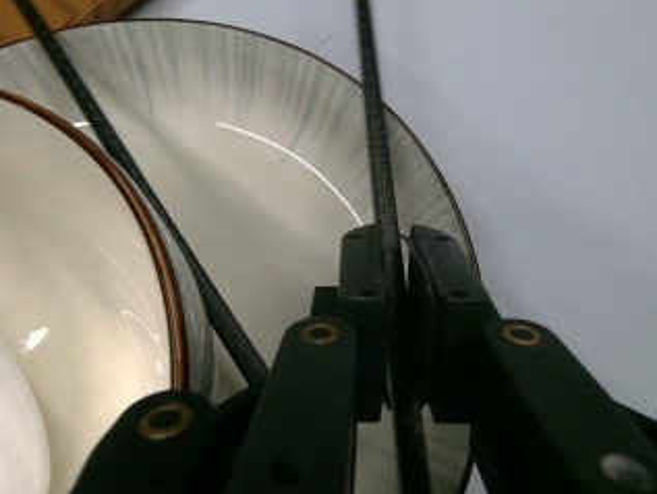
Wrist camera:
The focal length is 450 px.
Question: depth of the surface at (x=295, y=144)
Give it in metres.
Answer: 0.141

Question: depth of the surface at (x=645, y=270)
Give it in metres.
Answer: 0.139

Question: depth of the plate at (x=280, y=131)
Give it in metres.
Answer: 0.142

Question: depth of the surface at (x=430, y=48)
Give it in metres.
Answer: 0.169

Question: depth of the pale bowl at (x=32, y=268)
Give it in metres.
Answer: 0.116

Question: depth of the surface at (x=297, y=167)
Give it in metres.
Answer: 0.141

